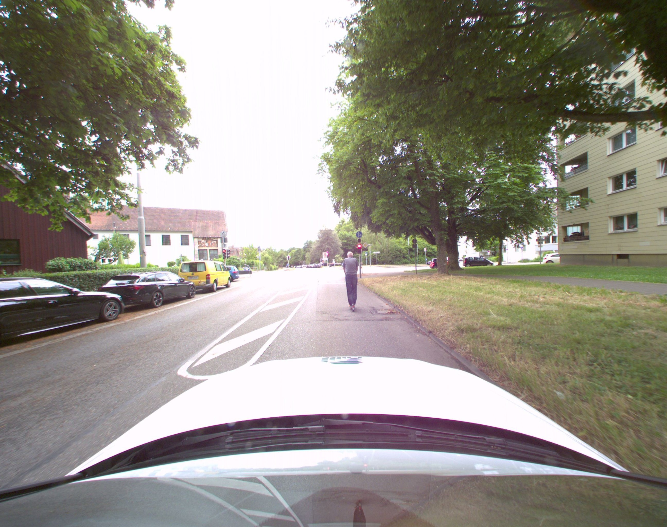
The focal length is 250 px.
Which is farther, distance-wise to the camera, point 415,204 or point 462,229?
point 462,229

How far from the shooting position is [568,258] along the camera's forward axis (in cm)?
2102

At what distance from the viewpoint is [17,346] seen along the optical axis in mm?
5355

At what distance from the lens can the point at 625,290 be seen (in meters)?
7.10

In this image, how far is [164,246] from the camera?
50.2 meters

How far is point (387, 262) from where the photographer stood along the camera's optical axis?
54.5m

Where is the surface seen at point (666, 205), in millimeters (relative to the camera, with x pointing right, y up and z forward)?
(3847, 651, 2922)

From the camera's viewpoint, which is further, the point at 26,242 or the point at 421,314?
the point at 26,242

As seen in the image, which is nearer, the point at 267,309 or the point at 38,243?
the point at 267,309

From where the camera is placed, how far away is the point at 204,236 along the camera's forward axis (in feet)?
168

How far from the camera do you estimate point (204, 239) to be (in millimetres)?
52008

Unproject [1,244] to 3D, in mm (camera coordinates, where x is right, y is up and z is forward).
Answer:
(-17900, 898, 13268)

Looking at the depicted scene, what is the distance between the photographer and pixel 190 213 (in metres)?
56.2

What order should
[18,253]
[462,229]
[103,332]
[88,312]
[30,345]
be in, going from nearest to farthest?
[30,345], [103,332], [88,312], [18,253], [462,229]

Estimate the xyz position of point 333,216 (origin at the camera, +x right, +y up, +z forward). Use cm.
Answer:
(-48, 485, 2709)

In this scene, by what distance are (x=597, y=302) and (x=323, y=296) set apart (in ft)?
28.9

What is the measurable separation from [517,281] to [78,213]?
57.8 ft

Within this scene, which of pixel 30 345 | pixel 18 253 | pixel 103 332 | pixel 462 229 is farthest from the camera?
pixel 462 229

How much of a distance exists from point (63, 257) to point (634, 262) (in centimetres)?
3468

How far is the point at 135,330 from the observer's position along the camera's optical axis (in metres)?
6.17

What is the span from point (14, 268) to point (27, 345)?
13.6 meters

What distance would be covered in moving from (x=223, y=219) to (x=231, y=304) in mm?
54227

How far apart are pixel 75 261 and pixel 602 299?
2306cm
